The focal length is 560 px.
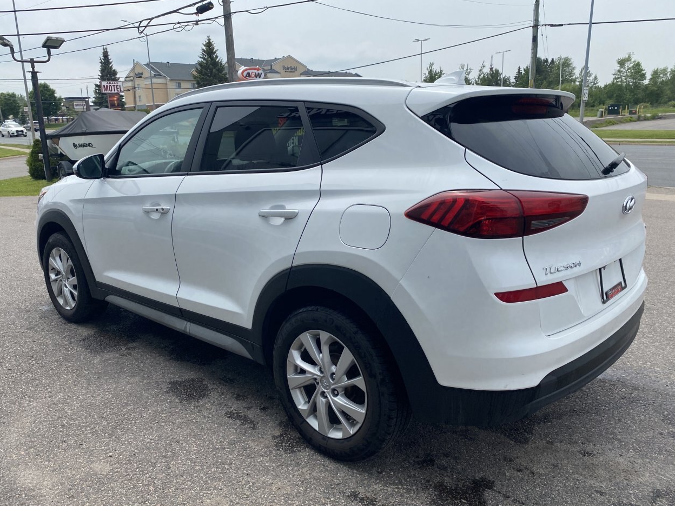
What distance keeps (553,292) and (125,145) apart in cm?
307

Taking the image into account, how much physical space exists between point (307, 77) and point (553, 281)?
74.1 inches

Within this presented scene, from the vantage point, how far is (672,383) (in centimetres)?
356

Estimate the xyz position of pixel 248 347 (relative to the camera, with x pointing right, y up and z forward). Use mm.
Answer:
(-493, -522, 3113)

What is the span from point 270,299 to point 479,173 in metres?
1.22

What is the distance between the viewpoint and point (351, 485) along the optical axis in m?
2.62

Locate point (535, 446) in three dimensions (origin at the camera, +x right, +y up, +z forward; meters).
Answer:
(1.03, -1.00, 2.92)

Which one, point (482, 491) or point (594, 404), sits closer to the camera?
point (482, 491)

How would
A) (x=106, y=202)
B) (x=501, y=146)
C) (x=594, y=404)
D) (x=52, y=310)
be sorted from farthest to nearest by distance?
(x=52, y=310)
(x=106, y=202)
(x=594, y=404)
(x=501, y=146)

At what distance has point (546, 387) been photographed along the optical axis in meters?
2.28

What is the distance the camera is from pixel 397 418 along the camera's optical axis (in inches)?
98.6

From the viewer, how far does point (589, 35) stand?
31004 millimetres

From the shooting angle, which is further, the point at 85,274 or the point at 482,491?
the point at 85,274

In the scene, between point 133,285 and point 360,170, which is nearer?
point 360,170

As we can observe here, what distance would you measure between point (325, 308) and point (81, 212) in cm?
256

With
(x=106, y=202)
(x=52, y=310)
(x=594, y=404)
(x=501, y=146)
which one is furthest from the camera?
(x=52, y=310)

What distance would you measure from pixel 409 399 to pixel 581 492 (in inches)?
35.5

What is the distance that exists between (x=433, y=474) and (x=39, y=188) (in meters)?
16.4

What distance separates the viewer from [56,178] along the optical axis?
18181mm

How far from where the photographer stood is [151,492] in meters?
2.58

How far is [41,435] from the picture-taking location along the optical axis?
3.07 meters

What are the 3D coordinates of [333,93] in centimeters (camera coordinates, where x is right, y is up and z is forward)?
(-2, 79, 278)

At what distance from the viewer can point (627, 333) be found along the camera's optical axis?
2.80 m
